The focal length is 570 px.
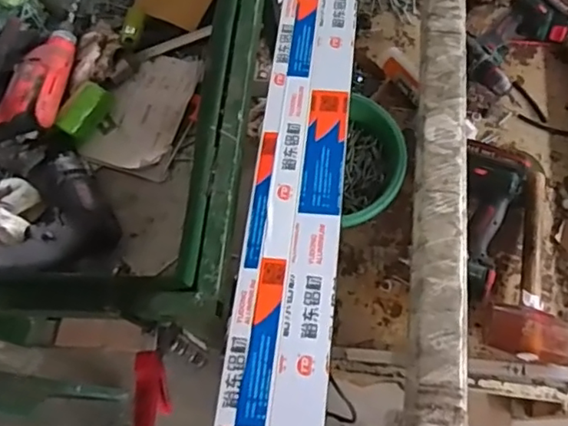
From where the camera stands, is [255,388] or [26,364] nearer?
[255,388]

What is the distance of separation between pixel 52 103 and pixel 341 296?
1.717 feet

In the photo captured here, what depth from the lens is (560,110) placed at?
0.955 metres

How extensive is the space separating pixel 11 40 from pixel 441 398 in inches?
33.64

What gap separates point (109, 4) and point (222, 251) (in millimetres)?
543

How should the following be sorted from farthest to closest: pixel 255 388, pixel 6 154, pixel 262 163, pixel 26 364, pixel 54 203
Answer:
pixel 26 364
pixel 6 154
pixel 54 203
pixel 262 163
pixel 255 388

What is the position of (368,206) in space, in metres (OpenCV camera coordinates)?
(0.133, -0.014, 0.880)

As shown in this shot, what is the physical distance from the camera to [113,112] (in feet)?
3.098

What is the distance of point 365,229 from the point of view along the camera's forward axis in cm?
92.2

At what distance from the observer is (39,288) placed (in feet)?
2.412

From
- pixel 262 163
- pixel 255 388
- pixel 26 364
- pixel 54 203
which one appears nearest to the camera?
pixel 255 388

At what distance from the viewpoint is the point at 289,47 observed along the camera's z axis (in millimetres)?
702

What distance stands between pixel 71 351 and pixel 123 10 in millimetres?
750

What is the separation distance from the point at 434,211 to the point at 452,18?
305mm

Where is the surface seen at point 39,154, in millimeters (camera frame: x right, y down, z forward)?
(-373, -98, 927)

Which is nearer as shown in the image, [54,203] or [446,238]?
[446,238]

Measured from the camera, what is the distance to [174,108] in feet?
3.037

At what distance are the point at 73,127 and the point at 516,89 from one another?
75.1 cm

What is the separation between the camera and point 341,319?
87.8cm

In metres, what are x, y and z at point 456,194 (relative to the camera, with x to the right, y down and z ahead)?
(0.211, -0.024, 0.678)

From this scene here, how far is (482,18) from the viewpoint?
106.6 centimetres

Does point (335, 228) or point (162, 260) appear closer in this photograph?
point (335, 228)

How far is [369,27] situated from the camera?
106.5cm
